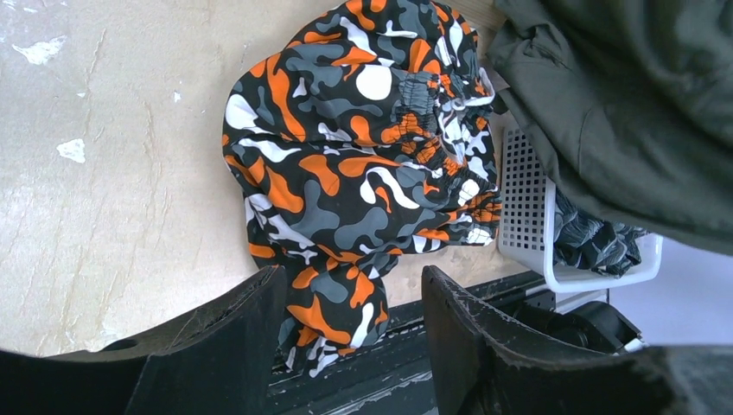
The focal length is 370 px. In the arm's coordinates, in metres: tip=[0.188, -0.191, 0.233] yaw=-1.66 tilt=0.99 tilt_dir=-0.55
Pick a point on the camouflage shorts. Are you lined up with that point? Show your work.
Camouflage shorts: at (357, 143)
Spot straight below the gripper: (221, 241)
Offset right in the image ≈ 0.097 m
Offset up in the image ≈ 0.088 m
Image right, in the arm's axes = (cos(yaw), sin(yaw)) = (cos(-1.66), sin(-1.66)) = (-0.089, -0.996)
Image up, in the arm's axes = (-sin(yaw), cos(yaw)) = (0.996, -0.089)
Move = offset right × image right + offset up × image up = 0.097 × (-0.089, -0.996) + 0.088 × (0.996, -0.089) = (0.079, -0.104) m
Target = tip + move = (0.188, -0.191) + (0.079, -0.104) = (0.267, -0.295) m
Length of the move = √(0.079² + (-0.104)²) = 0.131 m
Lined up (within 0.02 m)? 0.131 ≥ 0.02, so no
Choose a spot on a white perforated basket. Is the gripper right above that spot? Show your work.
White perforated basket: at (527, 188)
Spot straight below the gripper: (221, 241)
Offset right in the image ≈ 0.362 m
Offset up in the image ≈ 0.063 m
Image right, in the arm's axes = (cos(yaw), sin(yaw)) = (cos(-1.66), sin(-1.66)) = (-0.089, -0.996)
Image up, in the arm's axes = (-sin(yaw), cos(yaw)) = (0.996, -0.089)
Move = offset right × image right + offset up × image up = 0.362 × (-0.089, -0.996) + 0.063 × (0.996, -0.089) = (0.031, -0.366) m
Target = tip + move = (0.188, -0.191) + (0.031, -0.366) = (0.219, -0.557) m
Length of the move = √(0.031² + (-0.366)²) = 0.367 m
Lined up (within 0.02 m)? 0.367 ≥ 0.02, so no
